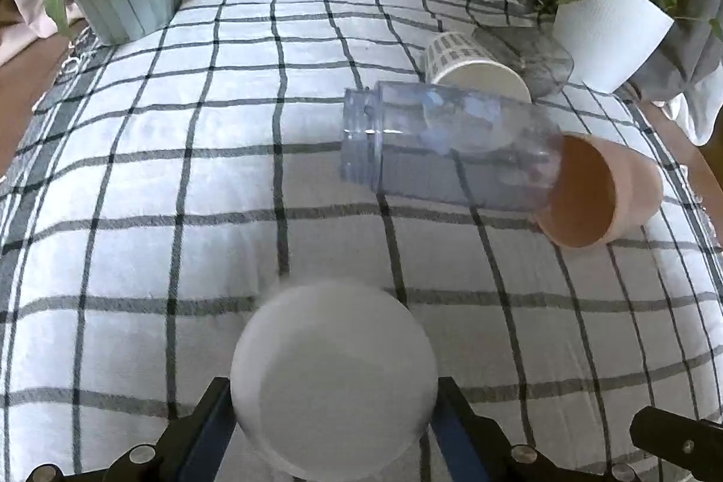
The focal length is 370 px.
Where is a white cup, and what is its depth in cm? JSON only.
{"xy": [334, 370], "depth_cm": 9.7}
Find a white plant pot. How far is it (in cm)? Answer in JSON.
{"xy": [597, 50], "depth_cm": 26.6}
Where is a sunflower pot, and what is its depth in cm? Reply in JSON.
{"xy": [130, 15], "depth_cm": 25.3}
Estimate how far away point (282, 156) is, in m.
0.218
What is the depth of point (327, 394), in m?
0.095
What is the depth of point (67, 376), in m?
0.156
